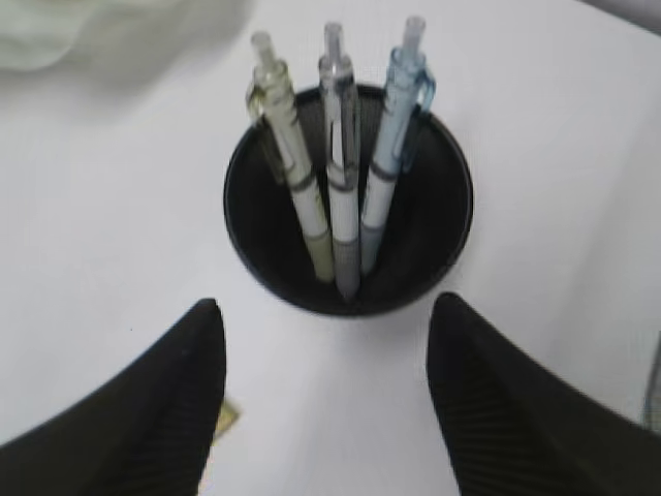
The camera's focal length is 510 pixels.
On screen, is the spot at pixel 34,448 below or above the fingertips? below
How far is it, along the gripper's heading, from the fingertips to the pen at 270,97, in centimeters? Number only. 5.1
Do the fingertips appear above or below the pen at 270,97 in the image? below
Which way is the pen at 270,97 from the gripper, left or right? left
